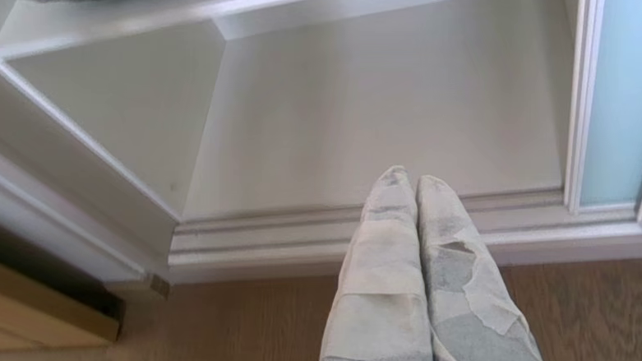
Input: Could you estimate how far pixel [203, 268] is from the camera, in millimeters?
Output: 1003
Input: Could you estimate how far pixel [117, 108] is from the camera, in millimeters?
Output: 916
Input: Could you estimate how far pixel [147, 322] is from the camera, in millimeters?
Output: 1036
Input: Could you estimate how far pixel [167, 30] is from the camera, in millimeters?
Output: 1051
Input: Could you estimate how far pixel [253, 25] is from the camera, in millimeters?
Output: 1234
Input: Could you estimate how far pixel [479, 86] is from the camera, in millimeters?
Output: 980
